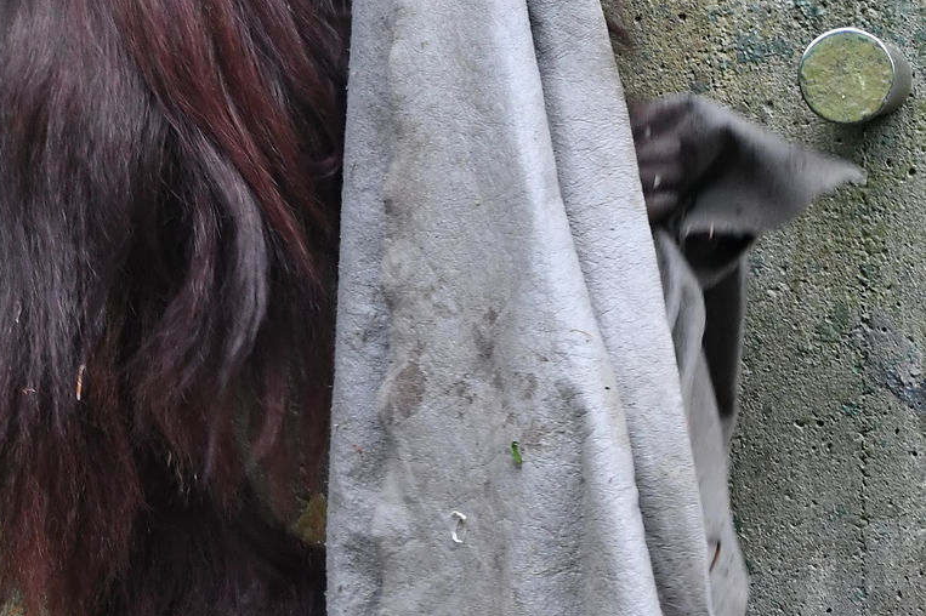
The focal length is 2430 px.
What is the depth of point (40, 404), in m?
1.555
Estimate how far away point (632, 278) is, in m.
1.457
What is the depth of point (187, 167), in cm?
154.1
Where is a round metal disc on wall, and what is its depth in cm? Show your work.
Location: (853, 75)
Endpoints: (797, 72), (910, 80)
Apparent size = √((910 - 797)² + (80 - 72)²) = 113 px
True size ≈ 8.0 cm
Distance = focal length · true size / apparent size = 2430 · 8.0 / 113 = 172.0 cm
